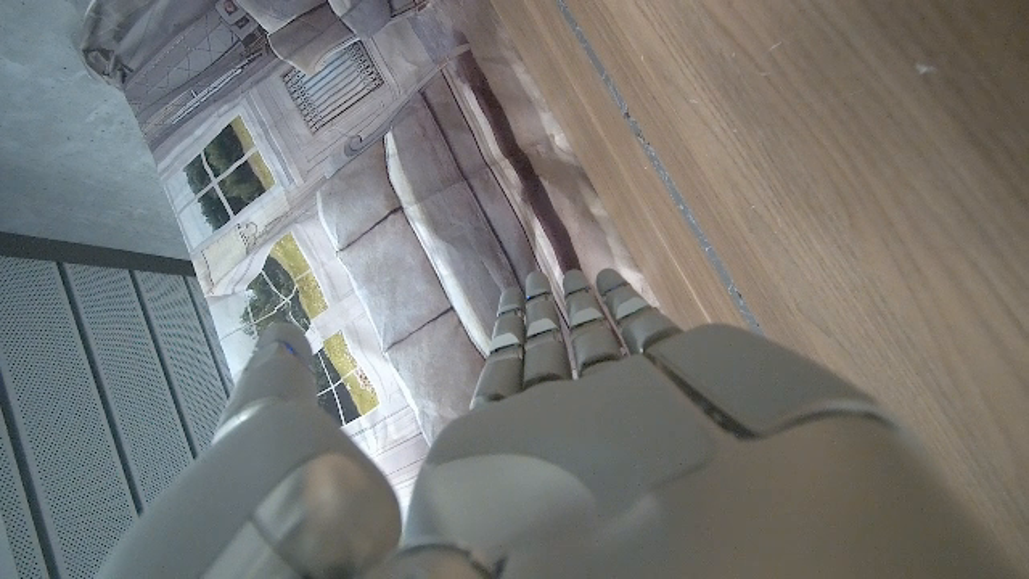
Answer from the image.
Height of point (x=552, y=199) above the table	7.4 centimetres.
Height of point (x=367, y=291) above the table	43.1 centimetres.
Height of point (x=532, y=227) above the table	12.6 centimetres.
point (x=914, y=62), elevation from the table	0.0 centimetres.
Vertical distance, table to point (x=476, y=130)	13.7 centimetres.
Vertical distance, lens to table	15.1 centimetres.
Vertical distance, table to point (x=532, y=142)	5.8 centimetres.
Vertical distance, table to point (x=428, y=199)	26.2 centimetres.
